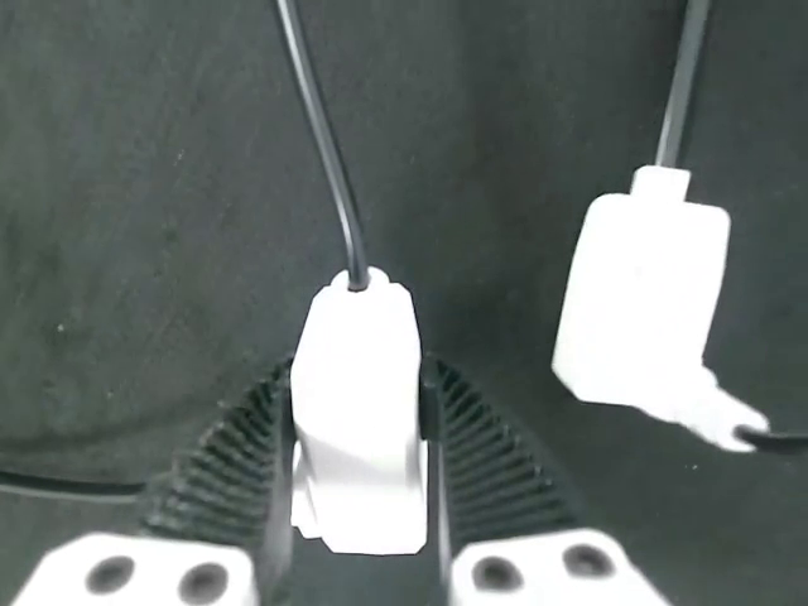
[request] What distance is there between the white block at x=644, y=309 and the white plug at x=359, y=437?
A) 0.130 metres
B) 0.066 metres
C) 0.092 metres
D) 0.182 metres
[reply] B)
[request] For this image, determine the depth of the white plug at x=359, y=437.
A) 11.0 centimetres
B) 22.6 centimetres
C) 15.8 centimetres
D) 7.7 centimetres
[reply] A)
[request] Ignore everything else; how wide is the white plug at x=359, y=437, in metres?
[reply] 0.024 metres
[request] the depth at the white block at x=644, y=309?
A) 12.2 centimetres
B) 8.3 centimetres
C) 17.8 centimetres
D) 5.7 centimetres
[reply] A)
